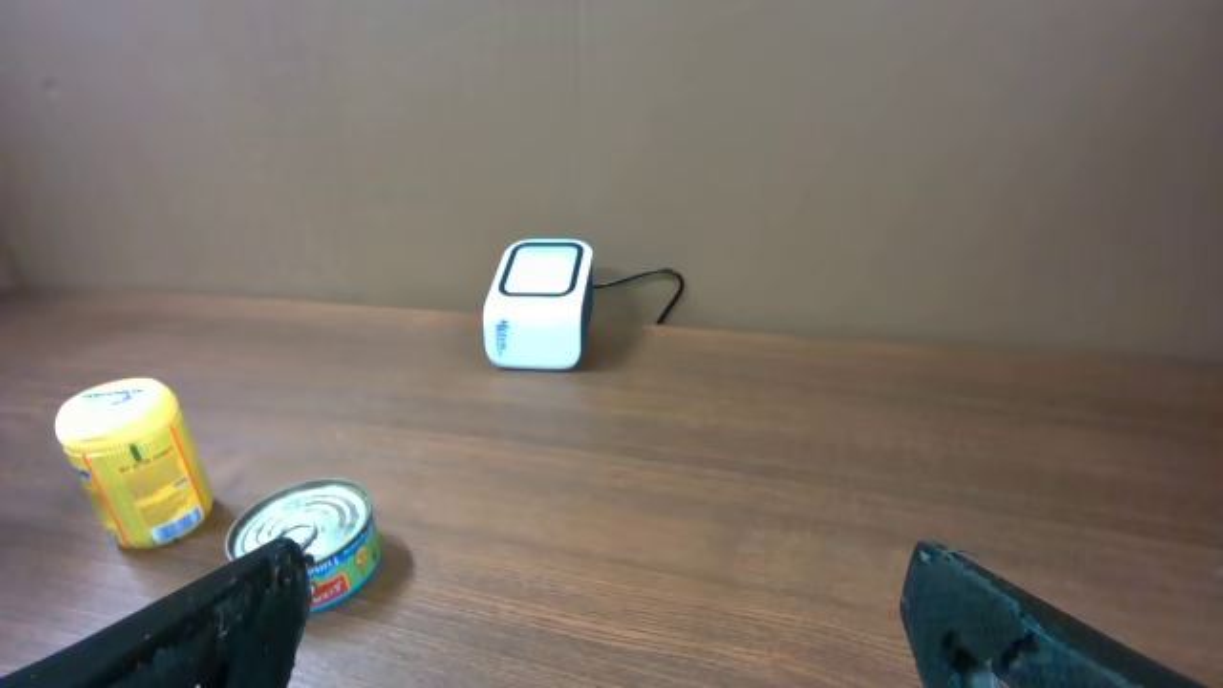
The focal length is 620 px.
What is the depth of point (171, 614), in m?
0.068
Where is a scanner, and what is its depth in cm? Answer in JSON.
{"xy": [539, 302], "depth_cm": 54.8}
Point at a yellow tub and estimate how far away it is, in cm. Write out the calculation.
Pixel: (134, 465)
Endpoints: (104, 382), (163, 546)
Size in the image = sqrt((163 - 104)**2 + (546 - 382)**2) = 174 px
True size ~ 10.3 cm
Depth = focal length * true size / size in the image = 620 * 10.3 / 174 = 36.7 cm
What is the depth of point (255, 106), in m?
0.674
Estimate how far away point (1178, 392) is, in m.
0.486
